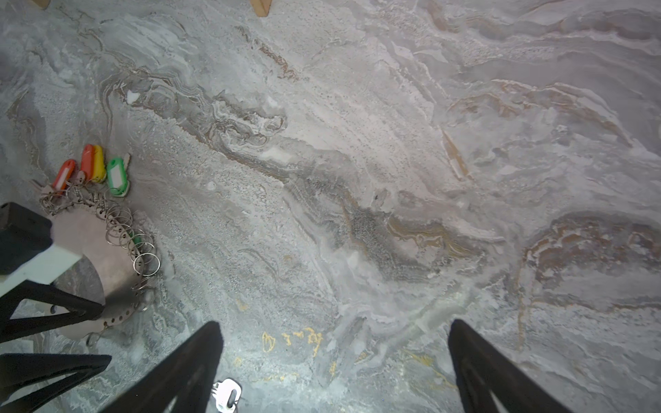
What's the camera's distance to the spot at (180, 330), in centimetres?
It's roughly 23.5cm from the lens.
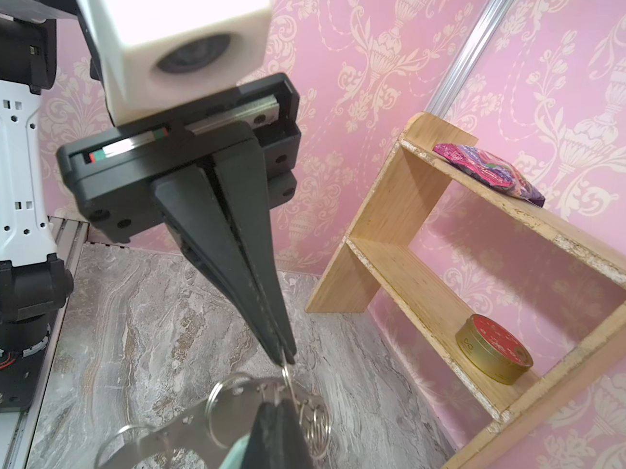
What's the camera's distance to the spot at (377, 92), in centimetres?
It's roughly 80.0cm from the lens.
